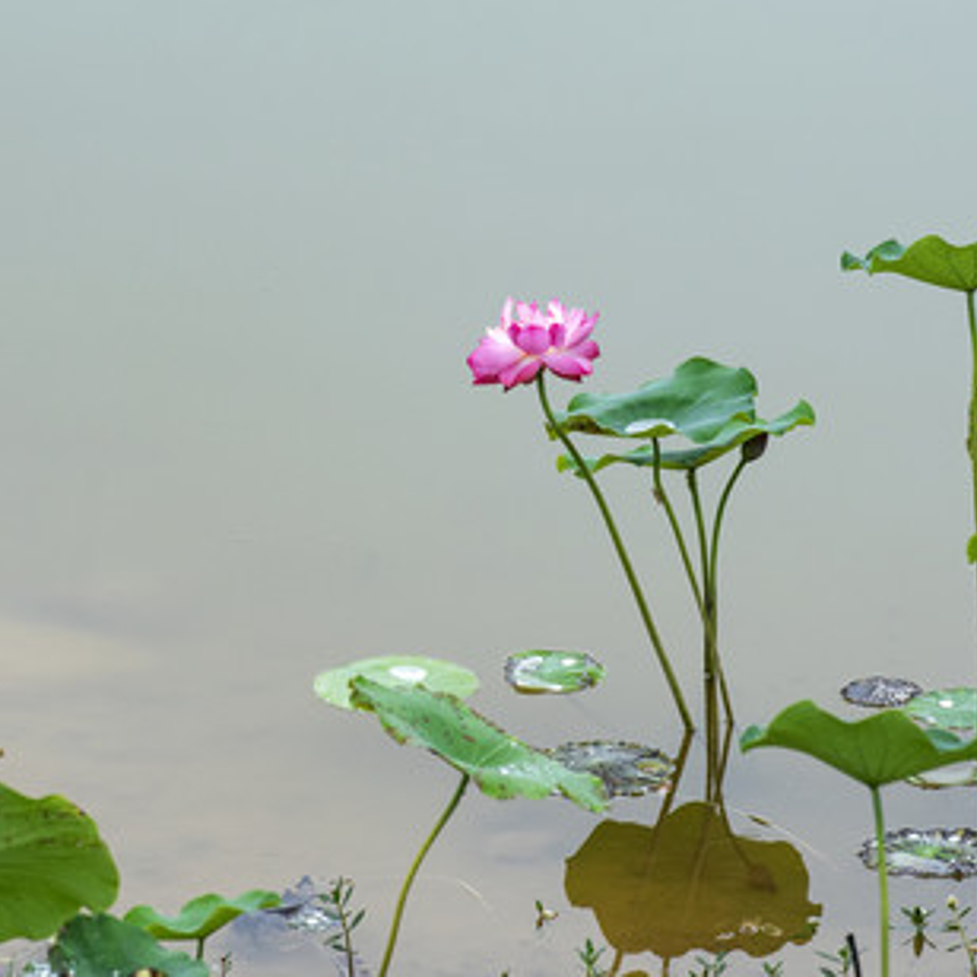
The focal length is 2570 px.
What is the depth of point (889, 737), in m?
2.73
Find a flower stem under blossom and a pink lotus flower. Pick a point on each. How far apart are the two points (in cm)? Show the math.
Flower stem under blossom: at (620, 550), depth ≈ 369.3 cm
Pink lotus flower: at (534, 344), depth ≈ 350.9 cm
Offset in the image plane ≈ 31.8 cm
Depth offset = 369.3 - 350.9 = 18.4 cm
Distance = sqrt(offset in the image plane^2 + depth offset^2) = sqrt(31.8^2 + 18.4^2) = 36.7 cm
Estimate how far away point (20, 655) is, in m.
4.05
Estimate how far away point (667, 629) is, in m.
4.16
